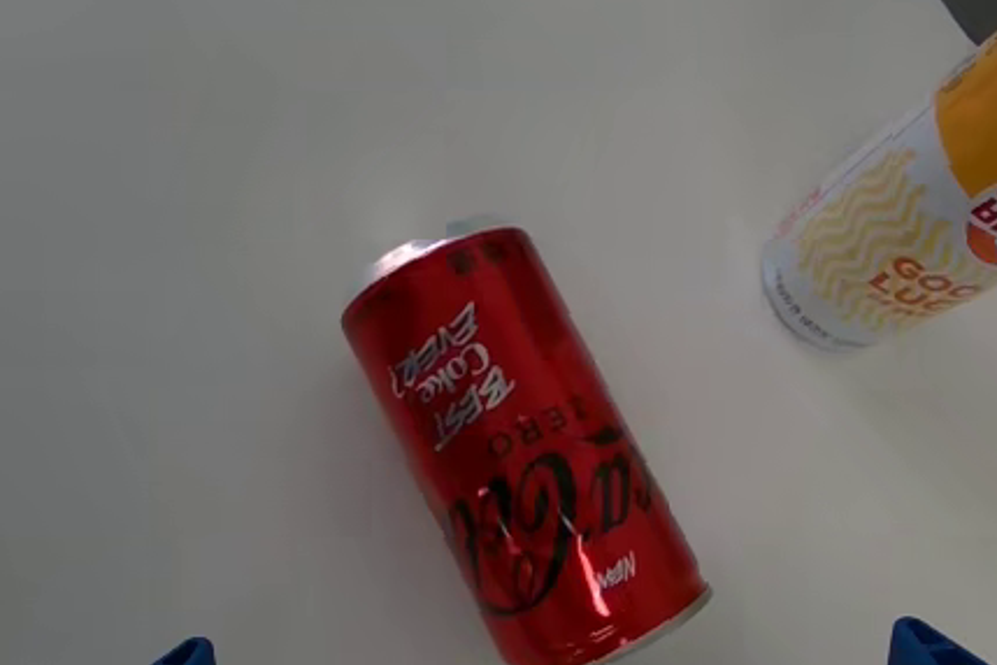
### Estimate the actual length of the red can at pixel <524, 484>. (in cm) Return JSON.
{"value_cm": 10.2}

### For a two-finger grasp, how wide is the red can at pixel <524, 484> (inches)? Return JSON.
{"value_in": 1.9}

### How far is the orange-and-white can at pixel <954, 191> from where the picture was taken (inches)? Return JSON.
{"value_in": 8.3}

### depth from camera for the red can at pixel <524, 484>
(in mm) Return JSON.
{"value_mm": 200}

